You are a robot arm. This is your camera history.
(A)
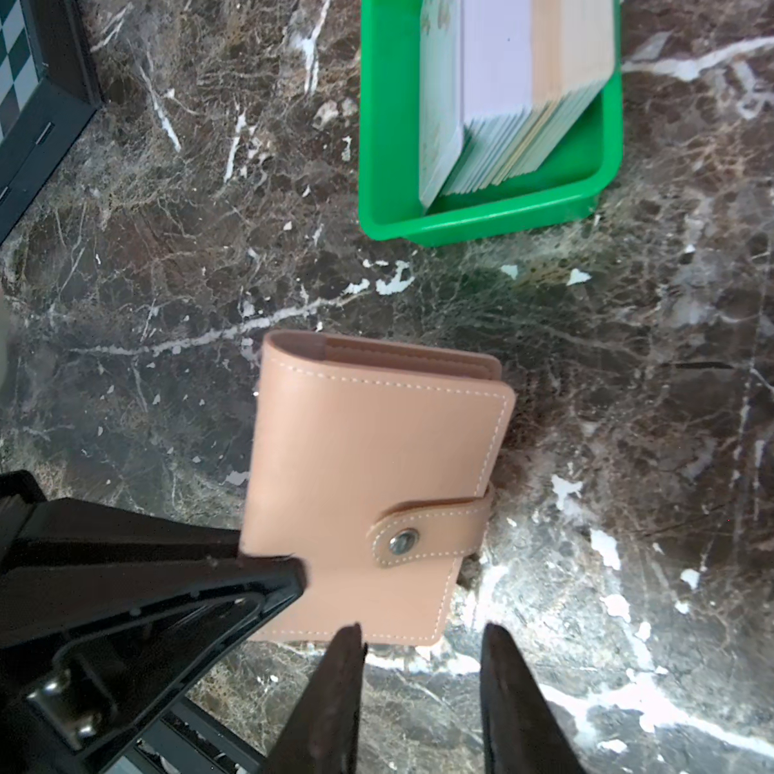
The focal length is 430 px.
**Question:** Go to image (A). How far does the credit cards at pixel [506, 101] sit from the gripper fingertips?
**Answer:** 0.156 m in a straight line.

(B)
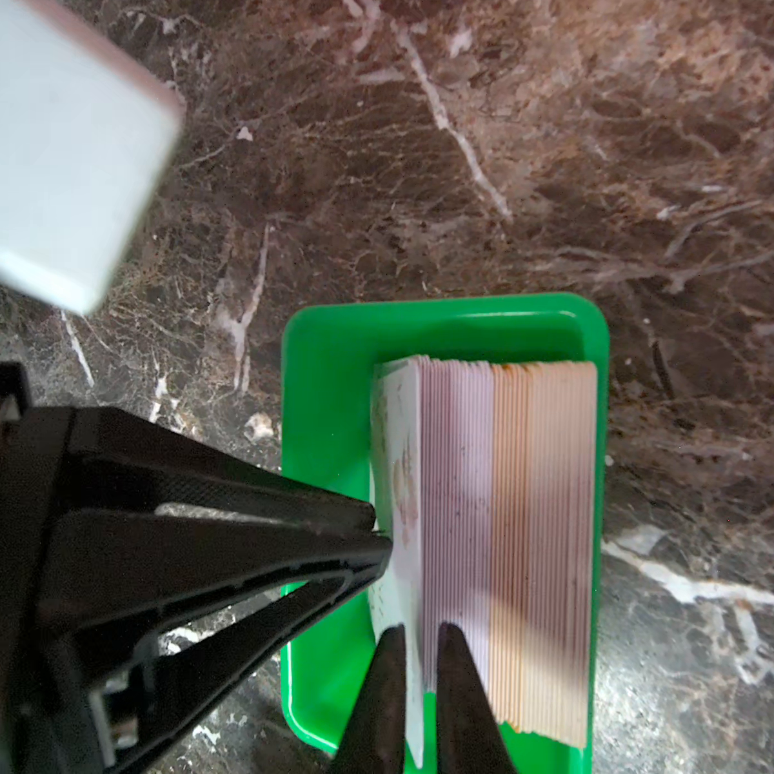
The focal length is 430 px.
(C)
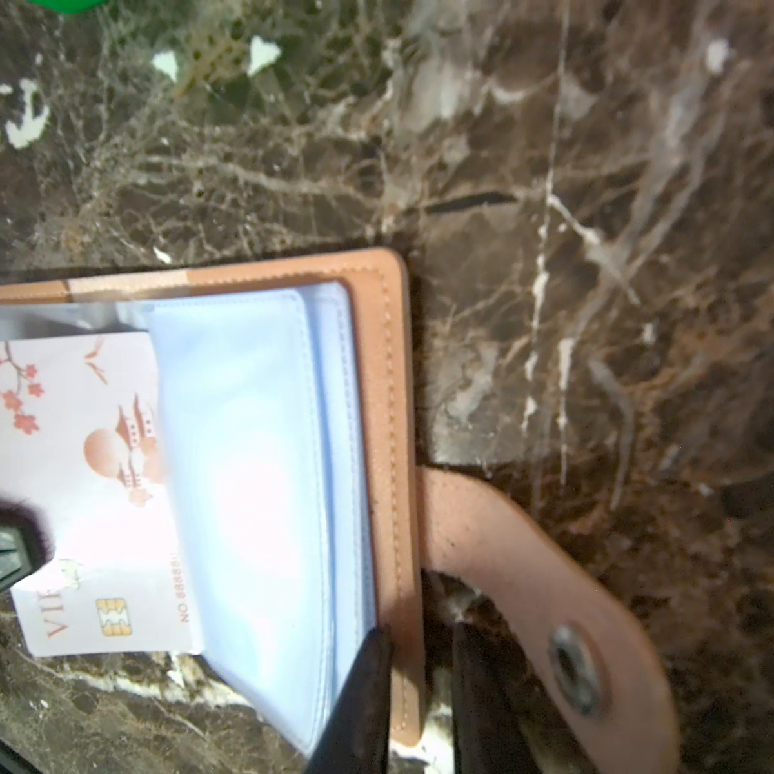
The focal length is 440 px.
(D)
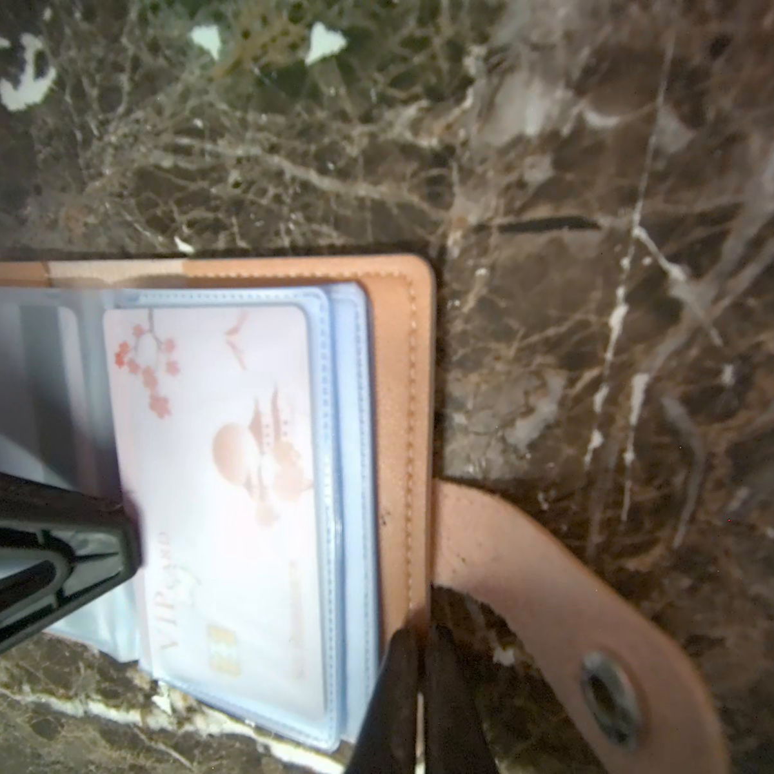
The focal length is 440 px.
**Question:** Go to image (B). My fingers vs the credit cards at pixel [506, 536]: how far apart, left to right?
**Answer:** Roughly 0.023 m to the right.

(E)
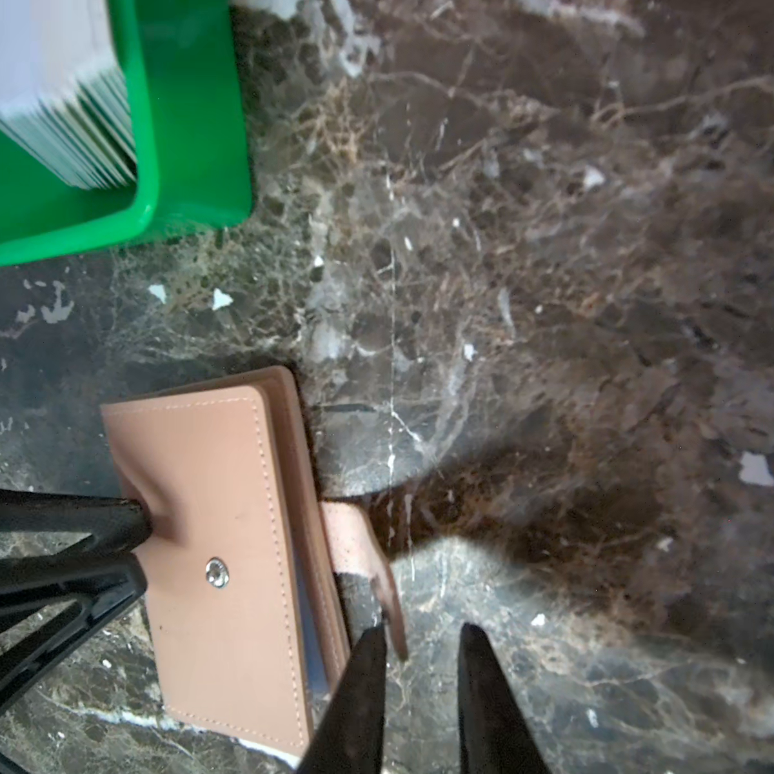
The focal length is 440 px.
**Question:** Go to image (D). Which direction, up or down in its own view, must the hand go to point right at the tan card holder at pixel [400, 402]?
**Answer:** Up.

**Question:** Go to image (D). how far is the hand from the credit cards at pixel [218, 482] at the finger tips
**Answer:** 0.055 m, roughly.

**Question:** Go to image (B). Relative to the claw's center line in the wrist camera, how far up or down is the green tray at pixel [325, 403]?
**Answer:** Go 0.020 m up.

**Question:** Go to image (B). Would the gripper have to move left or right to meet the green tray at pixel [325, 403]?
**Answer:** That's left.

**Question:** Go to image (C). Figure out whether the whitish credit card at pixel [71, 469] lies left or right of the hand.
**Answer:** left

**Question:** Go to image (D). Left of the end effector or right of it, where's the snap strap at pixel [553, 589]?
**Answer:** The snap strap at pixel [553, 589]? right.

